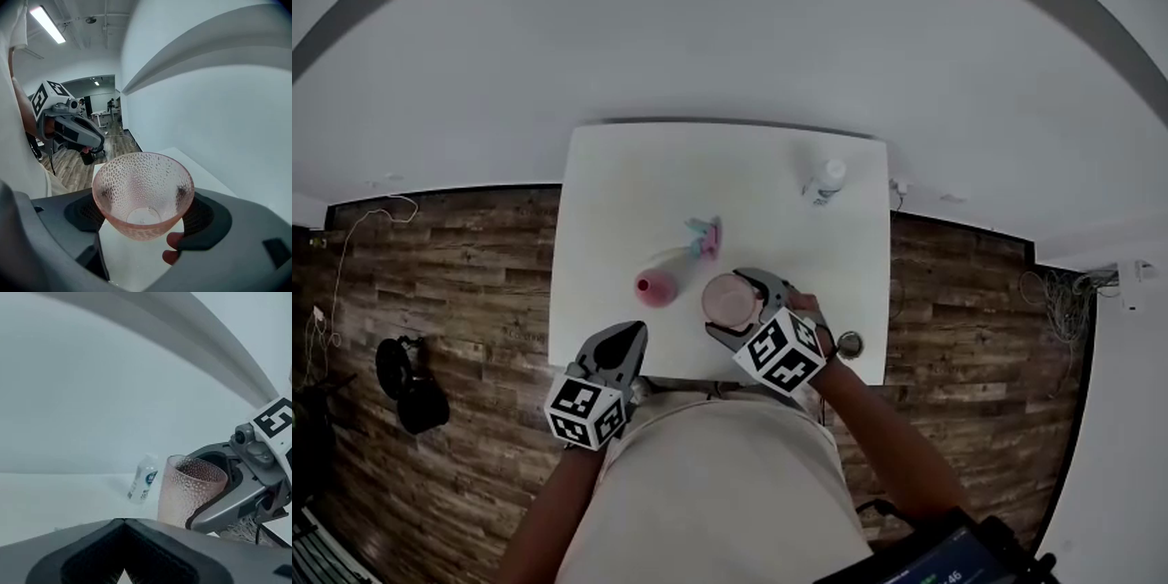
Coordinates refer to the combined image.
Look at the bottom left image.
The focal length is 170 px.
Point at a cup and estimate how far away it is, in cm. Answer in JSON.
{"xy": [193, 490], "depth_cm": 16.4}
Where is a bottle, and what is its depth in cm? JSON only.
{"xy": [147, 479], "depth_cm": 54.8}
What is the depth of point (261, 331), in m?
0.698
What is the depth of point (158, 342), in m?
0.626
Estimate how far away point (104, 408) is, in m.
0.633
